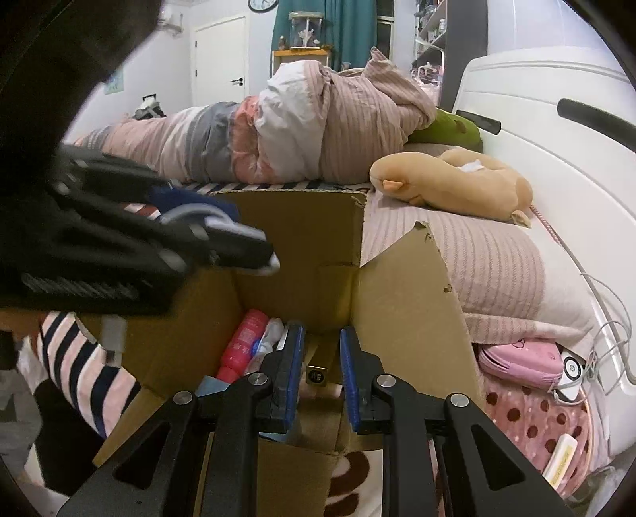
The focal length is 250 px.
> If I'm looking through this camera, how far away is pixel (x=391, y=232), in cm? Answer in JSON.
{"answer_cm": 31.7}
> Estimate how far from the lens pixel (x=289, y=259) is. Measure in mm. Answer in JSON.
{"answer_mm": 221}
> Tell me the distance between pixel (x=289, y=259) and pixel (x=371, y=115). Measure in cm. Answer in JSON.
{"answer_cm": 45.2}
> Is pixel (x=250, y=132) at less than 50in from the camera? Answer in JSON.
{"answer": true}
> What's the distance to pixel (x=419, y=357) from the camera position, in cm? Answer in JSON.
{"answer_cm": 10.8}
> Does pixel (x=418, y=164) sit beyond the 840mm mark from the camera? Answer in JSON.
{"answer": false}
